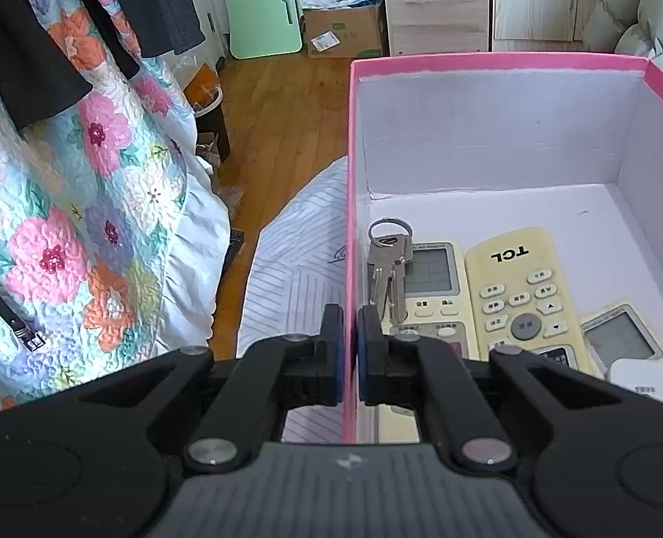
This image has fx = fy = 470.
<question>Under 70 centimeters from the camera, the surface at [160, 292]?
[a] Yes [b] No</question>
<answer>[b]</answer>
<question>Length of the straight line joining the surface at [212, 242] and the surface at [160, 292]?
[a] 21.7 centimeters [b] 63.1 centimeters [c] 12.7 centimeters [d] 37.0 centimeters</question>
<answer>[a]</answer>
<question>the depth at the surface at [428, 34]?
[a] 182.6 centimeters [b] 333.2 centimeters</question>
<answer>[a]</answer>
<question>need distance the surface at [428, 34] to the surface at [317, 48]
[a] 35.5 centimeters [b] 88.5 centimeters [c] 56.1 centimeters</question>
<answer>[c]</answer>
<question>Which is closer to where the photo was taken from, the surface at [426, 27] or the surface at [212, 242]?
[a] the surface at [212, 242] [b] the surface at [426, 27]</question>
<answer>[a]</answer>
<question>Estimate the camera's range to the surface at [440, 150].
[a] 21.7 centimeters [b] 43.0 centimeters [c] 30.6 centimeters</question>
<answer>[c]</answer>
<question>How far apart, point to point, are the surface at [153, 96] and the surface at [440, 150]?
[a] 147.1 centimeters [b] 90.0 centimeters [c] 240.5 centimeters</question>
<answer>[b]</answer>
